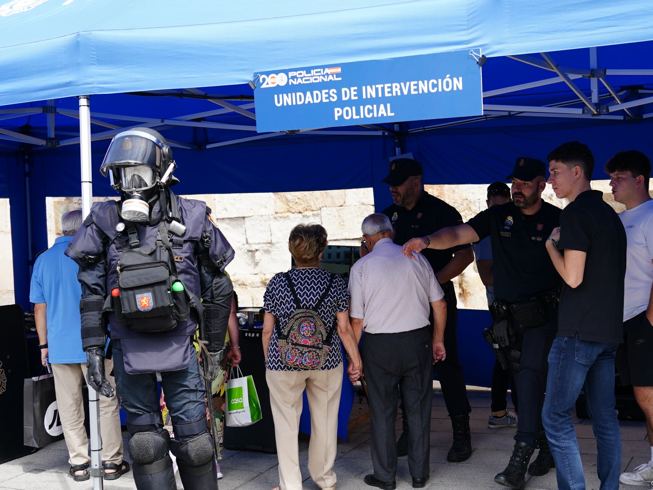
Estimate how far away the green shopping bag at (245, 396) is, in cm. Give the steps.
Edge pixels: (239, 367), (238, 427)
True size ≈ 33.4 cm
Size in the image = sqrt((239 - 238)^2 + (427 - 367)^2) = 60 px
Focal length ≈ 890 px
Depth = focal length * true size / size in the image = 890 * 33.4 / 60 = 495.4 cm
